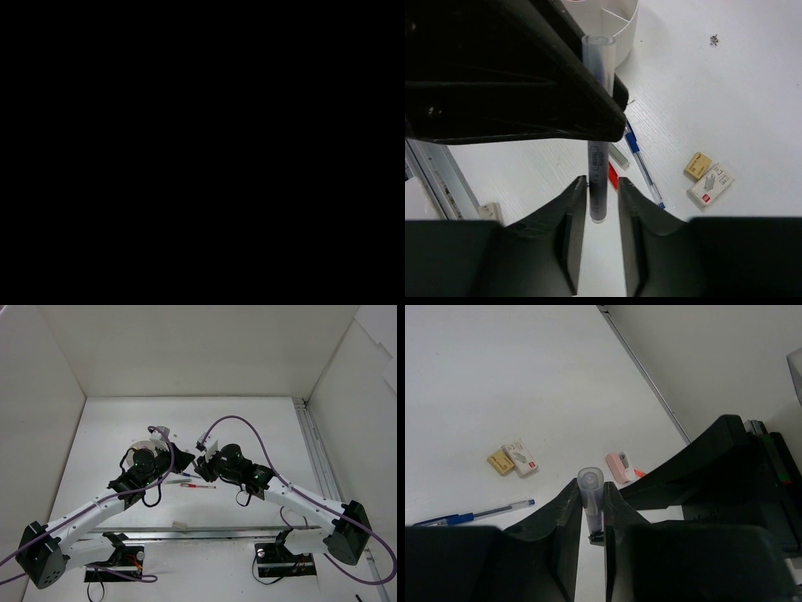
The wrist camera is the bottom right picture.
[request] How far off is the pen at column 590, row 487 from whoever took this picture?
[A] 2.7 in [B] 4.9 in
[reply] [B] 4.9 in
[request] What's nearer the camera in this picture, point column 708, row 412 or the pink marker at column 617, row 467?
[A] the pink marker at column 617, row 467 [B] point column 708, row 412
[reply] [A] the pink marker at column 617, row 467
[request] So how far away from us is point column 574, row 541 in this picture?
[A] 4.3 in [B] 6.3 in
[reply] [A] 4.3 in
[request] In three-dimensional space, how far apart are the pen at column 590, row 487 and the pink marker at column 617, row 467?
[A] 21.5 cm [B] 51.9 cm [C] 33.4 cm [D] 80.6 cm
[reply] [C] 33.4 cm
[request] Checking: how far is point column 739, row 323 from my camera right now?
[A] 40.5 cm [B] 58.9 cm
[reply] [B] 58.9 cm
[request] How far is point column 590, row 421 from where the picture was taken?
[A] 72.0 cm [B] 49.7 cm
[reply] [B] 49.7 cm
